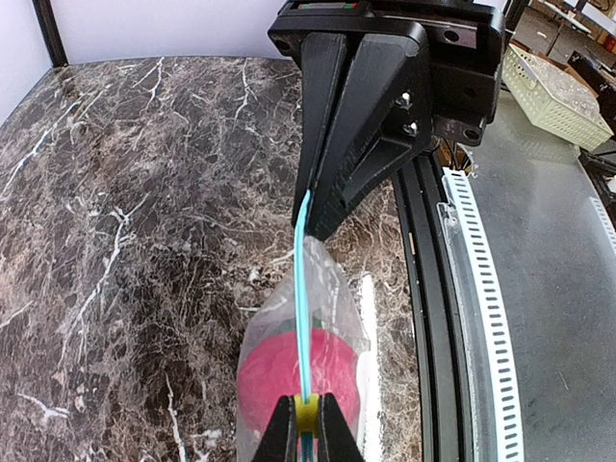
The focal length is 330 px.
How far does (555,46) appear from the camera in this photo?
2855 mm

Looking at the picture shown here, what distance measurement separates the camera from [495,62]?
9.9 cm

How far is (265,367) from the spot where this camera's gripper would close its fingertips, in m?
0.066

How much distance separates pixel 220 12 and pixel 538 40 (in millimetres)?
4227

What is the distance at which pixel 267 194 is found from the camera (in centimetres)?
39.3

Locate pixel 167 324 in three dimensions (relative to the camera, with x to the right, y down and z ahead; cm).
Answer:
(-12.8, 9.0, 29.6)

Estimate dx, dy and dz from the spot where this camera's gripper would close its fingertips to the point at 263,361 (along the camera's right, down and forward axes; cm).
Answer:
(-2.1, 1.1, 6.4)

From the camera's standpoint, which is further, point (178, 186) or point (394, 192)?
point (394, 192)

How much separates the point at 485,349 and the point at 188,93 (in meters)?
0.561

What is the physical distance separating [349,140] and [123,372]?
29.1cm

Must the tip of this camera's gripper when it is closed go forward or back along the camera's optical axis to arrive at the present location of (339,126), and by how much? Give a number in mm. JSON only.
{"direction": "forward", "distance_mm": 18}

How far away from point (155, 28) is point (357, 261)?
63.7cm

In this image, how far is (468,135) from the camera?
0.135 m

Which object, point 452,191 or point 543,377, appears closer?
point 543,377

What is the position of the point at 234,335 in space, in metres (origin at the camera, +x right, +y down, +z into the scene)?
(-0.062, 0.098, 0.299)

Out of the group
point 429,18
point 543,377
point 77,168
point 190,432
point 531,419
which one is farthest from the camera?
point 77,168

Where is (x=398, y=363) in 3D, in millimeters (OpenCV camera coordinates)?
(98, 129, 298)

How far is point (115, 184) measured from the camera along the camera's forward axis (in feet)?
1.247

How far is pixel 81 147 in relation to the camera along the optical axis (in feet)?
1.346

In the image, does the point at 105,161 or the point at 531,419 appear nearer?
the point at 531,419

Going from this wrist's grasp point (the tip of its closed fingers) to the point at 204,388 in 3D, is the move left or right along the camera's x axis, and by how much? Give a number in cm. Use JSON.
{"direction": "left", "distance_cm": 8.9}

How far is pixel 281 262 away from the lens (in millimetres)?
347

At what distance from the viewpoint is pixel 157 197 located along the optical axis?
37.5 centimetres

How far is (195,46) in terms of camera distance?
24.19 inches

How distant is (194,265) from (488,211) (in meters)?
0.393

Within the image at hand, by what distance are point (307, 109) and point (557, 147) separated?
2.363ft

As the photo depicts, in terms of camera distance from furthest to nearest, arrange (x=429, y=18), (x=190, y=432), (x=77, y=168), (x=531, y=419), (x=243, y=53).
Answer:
(x=243, y=53) → (x=77, y=168) → (x=531, y=419) → (x=190, y=432) → (x=429, y=18)
